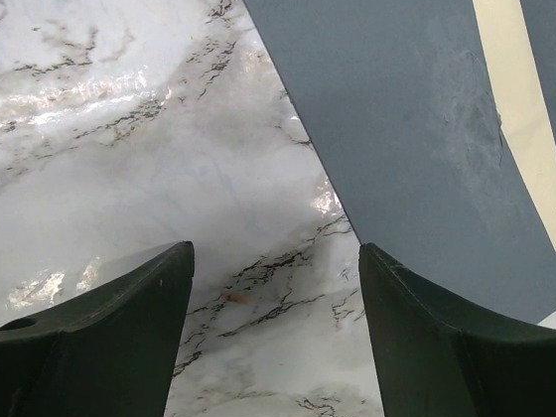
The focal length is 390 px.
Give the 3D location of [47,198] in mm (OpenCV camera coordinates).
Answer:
(-81, -4, 139)

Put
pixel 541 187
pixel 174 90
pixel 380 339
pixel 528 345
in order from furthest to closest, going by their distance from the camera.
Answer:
pixel 541 187 → pixel 174 90 → pixel 380 339 → pixel 528 345

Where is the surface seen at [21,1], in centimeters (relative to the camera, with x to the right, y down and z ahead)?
(-8.3, -6.7, 12.6)

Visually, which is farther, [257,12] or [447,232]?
[447,232]

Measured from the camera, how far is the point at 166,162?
14.6 cm

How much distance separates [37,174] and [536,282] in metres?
0.23

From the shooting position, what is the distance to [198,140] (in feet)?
0.48

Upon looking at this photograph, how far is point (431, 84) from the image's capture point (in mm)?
164

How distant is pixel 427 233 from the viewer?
0.584 ft

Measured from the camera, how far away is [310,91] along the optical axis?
153 millimetres

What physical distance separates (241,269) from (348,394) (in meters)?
0.09

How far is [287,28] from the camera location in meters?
0.15

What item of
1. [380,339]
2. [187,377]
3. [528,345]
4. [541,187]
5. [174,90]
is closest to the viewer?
[528,345]

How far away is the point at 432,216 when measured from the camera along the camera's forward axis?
0.18 meters

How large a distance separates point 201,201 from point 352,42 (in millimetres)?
87

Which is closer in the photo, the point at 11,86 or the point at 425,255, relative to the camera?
the point at 11,86

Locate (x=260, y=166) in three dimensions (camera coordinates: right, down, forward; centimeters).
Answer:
(-0.7, -1.7, 15.5)

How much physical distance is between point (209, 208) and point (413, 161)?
0.09m

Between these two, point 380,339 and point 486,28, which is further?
point 486,28

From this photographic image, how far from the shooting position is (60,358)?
66mm

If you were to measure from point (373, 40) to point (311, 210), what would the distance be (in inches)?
2.91

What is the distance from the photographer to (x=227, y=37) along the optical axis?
5.61 inches

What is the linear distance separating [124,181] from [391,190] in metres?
0.11
